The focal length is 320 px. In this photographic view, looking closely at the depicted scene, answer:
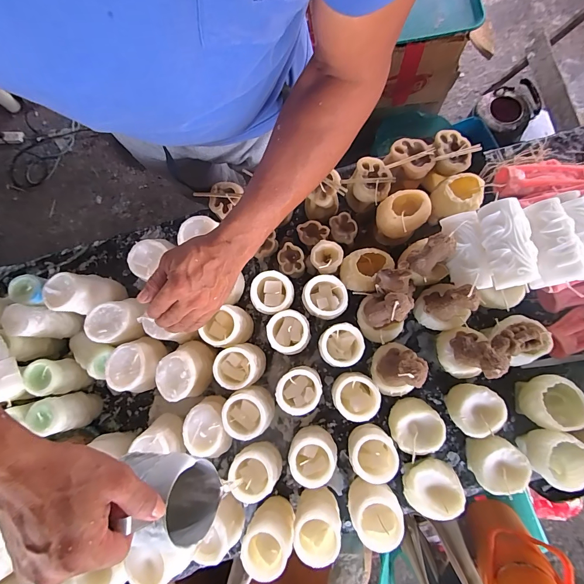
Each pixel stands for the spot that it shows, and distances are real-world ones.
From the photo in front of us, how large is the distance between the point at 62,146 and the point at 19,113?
252mm

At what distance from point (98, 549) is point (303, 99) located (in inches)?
17.36

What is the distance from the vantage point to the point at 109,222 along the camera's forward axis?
4.403 feet

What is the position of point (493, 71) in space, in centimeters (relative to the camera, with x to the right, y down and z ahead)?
(80.5, -88.2, 129.3)

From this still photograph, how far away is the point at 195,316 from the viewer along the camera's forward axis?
1.334 ft

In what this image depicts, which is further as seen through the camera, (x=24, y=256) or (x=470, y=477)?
(x=24, y=256)

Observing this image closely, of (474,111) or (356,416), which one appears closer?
(356,416)

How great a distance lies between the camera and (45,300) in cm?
48.8

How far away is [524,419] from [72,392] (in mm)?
716

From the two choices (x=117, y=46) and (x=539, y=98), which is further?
(x=539, y=98)

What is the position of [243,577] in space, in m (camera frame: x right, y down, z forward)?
(-0.098, 0.582, 0.660)

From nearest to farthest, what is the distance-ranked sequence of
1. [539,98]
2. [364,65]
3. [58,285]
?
1. [364,65]
2. [58,285]
3. [539,98]

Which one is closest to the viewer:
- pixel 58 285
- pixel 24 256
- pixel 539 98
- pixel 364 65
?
pixel 364 65

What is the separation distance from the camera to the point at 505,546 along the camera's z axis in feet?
2.01

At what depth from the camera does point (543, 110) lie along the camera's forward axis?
43.99 inches

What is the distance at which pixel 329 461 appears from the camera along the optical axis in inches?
17.14

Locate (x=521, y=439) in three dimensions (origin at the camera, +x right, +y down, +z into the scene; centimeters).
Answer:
(35.2, 22.7, 49.8)

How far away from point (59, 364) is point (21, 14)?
454mm

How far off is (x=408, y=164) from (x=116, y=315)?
0.51 metres

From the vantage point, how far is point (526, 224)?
404mm

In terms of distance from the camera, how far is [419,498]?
0.45m

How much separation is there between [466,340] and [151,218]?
1274 mm

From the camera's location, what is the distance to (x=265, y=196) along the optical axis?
37.3 centimetres
